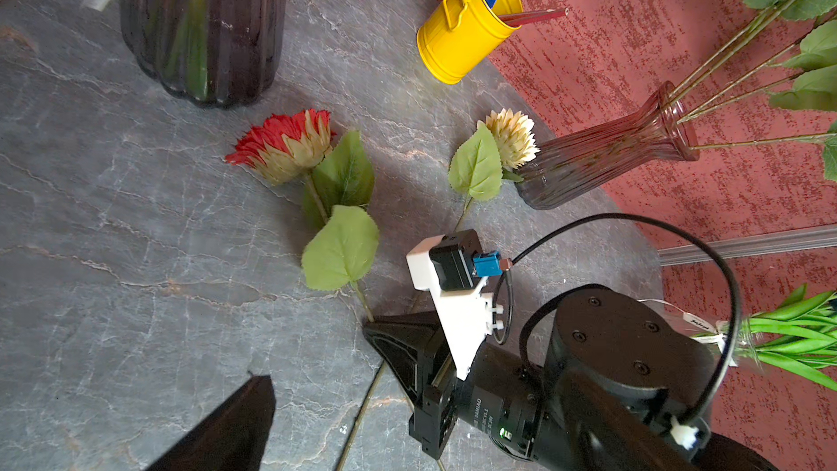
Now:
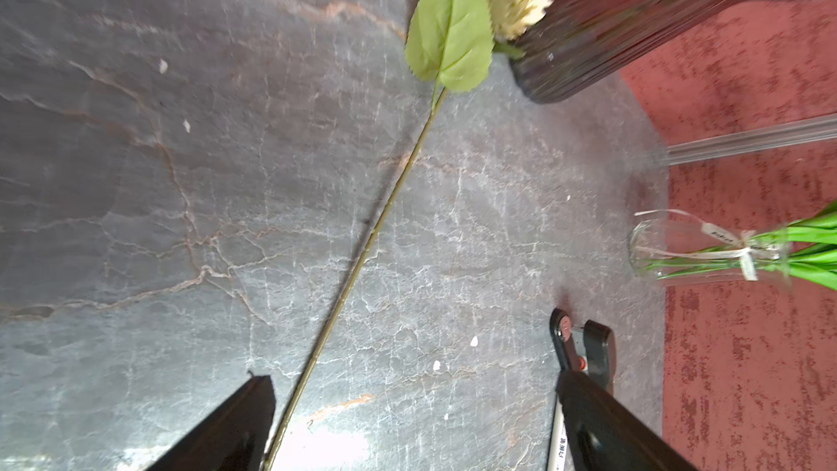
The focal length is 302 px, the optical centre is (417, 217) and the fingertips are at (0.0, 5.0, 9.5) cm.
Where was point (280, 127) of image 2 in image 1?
[380, 215]
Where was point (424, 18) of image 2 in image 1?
[460, 158]
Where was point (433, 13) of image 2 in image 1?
[466, 156]
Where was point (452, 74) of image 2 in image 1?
[477, 190]
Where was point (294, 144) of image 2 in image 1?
[386, 225]
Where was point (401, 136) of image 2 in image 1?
[443, 225]
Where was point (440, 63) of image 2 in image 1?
[469, 183]
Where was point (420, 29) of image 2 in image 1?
[458, 164]
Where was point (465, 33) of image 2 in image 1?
[485, 167]
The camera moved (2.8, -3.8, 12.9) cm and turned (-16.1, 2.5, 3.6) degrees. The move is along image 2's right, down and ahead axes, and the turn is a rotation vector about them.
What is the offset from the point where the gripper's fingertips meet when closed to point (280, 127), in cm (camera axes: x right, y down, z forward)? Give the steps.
In image 1: (380, 215)
Lens distortion: small
Corrected for the turn = (380, 215) rotated by (16.1, -2.5, -3.6) degrees = (362, 130)
Shift in x = 362 − 280 = 82 px
Pixels from centre = 362 − 417 = -55 px
Depth = (focal length × move right − pixels from centre × move ahead) / shift = (302 × 2.8 − (-55) × 12.9) / 82 = (845.6 − (-709.5)) / 82 = 1555.1 / 82 = 19.0 cm
Right of the camera ≈ -8.6 cm
Down from the camera ≈ -5.4 cm
Offset = (right, down, depth) − fingertips = (-8.6, -5.4, 19.0) − (0.0, 5.0, 9.5) = (-8.6, -10.4, 9.5) cm
Is that point where the fingertips would close? no
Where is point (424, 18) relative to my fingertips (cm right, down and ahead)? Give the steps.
In image 1: (460, 158)
Lens distortion: small, but non-square pixels can throw off triangulation
Depth by eye ≈ 24.5 cm
Right of the camera ≈ 0.6 cm
Down from the camera ≈ -15.2 cm
Offset = (right, down, depth) − fingertips = (0.6, -15.2, 24.5) − (0.0, 5.0, 9.5) = (0.6, -20.2, 15.0) cm
Is that point where the fingertips would close? no
